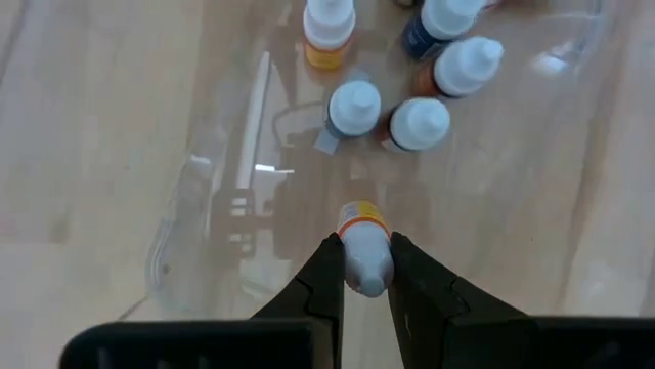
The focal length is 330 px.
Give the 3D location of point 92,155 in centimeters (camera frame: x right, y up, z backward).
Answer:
(-10.2, 1.4, -14.1)

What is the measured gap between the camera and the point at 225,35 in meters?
0.139

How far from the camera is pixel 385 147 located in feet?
0.486

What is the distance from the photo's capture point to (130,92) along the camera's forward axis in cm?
13.9

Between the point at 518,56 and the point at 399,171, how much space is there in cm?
7.5

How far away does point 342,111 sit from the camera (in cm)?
11.3

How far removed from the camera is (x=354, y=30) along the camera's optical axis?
0.466ft

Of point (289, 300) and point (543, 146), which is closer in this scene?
point (289, 300)

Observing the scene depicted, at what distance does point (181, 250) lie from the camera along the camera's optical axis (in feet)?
0.490

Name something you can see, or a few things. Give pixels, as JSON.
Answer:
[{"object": "orange band", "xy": [362, 219]}]

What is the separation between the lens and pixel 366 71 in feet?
0.475

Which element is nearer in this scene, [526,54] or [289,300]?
[289,300]

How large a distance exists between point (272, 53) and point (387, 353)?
0.150 meters

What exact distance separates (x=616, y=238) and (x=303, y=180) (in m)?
0.159

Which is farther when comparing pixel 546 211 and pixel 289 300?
pixel 546 211

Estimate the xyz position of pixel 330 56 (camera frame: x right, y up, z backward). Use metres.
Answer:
(0.000, 0.051, -0.128)

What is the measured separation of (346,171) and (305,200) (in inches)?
0.89

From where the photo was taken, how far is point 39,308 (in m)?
0.148
